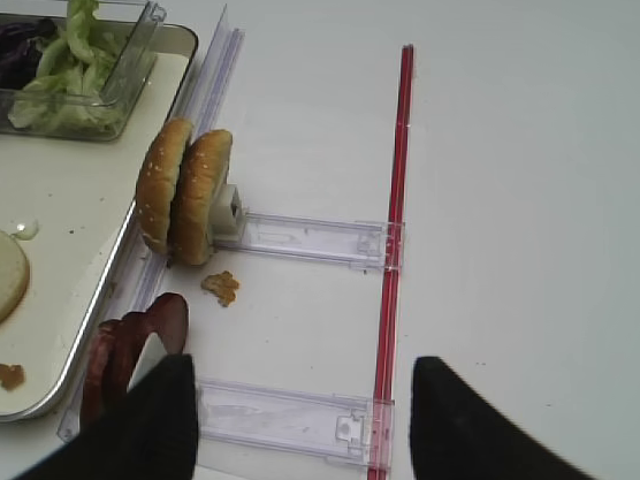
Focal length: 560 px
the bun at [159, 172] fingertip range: 9 in.
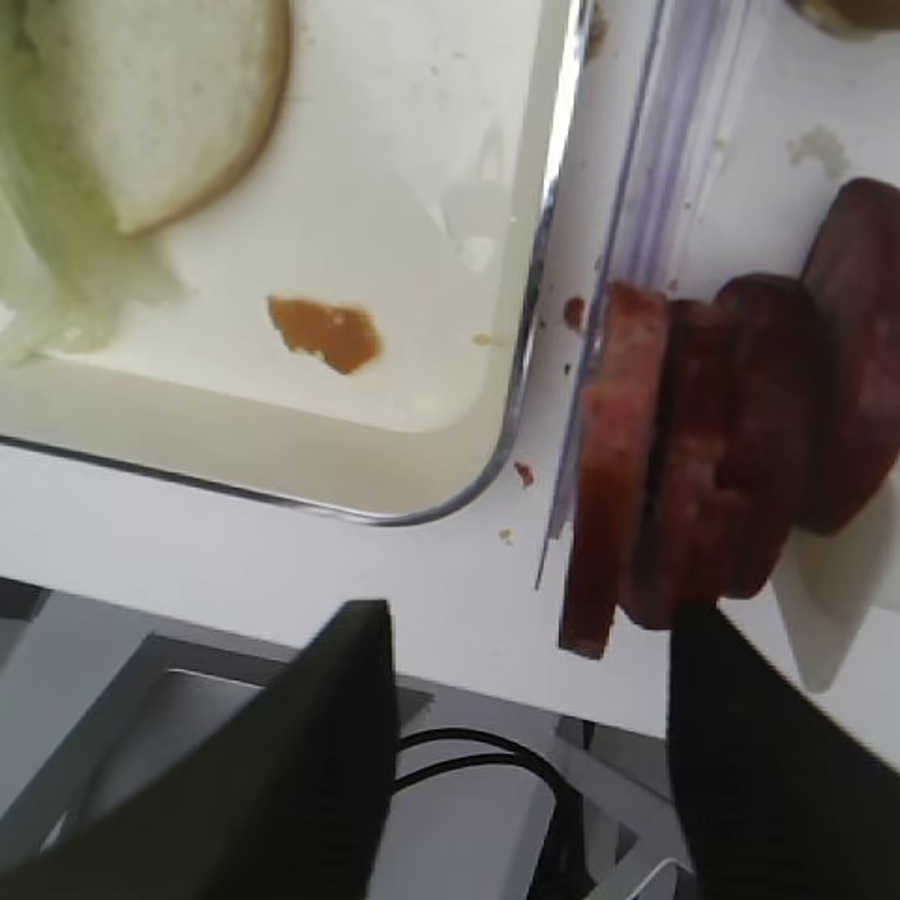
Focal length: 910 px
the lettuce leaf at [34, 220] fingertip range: 5 in.
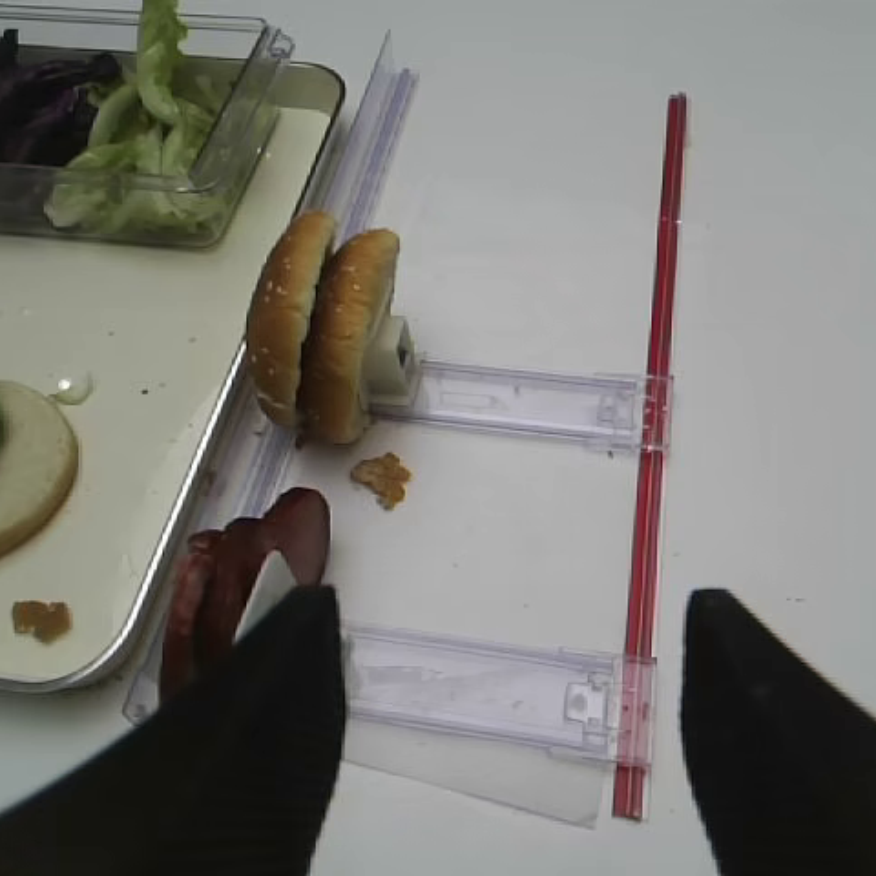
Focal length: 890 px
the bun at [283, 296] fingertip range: 9 in.
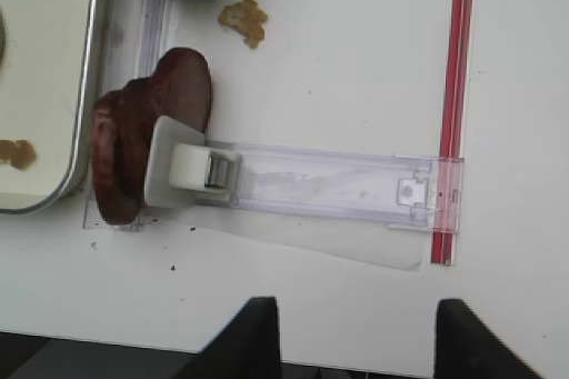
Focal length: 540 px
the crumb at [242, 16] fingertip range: 9 in.
